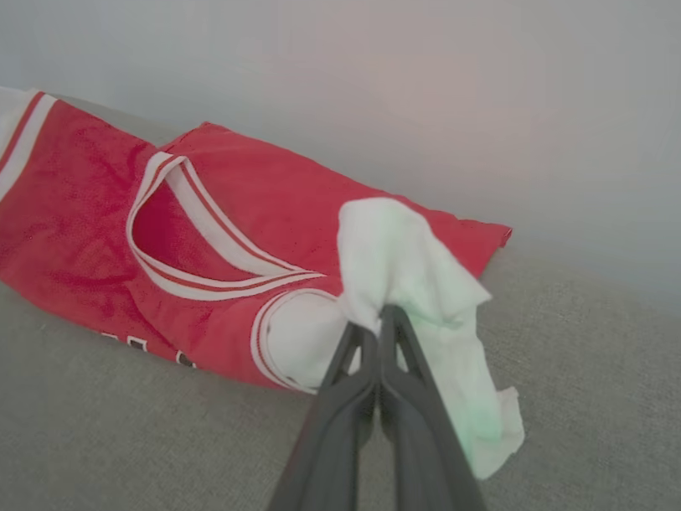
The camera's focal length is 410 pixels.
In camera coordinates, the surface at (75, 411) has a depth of 25.1 cm.
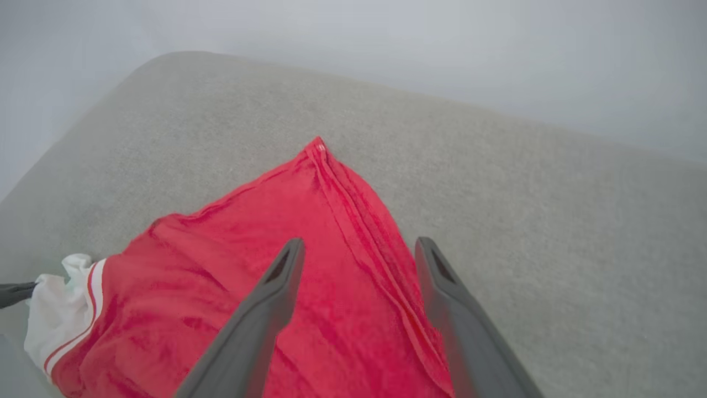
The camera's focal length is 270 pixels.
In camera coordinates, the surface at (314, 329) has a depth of 21.6 cm.
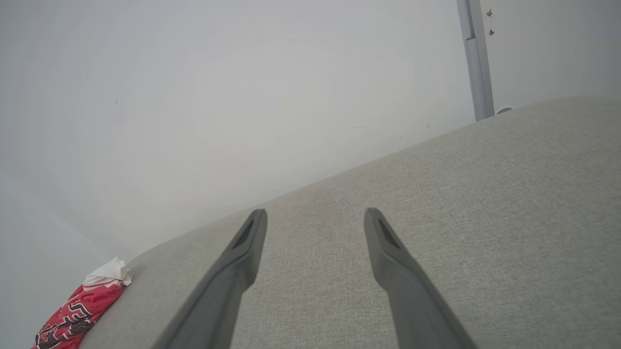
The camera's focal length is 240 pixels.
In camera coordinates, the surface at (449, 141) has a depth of 38.3 cm.
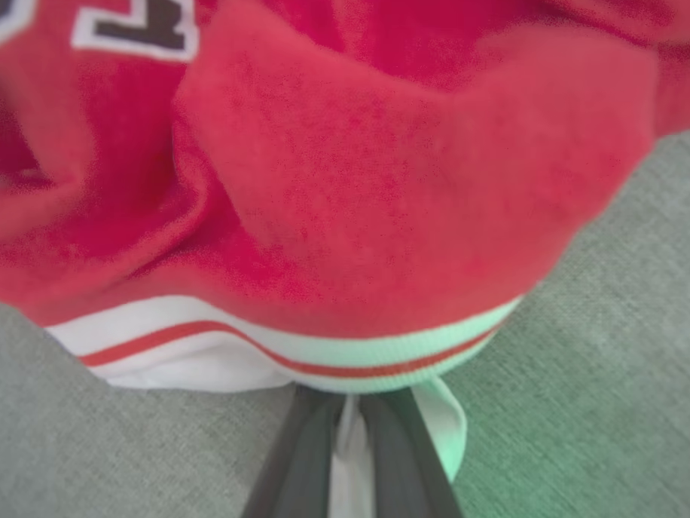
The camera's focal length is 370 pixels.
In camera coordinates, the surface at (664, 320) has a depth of 9.8 cm.
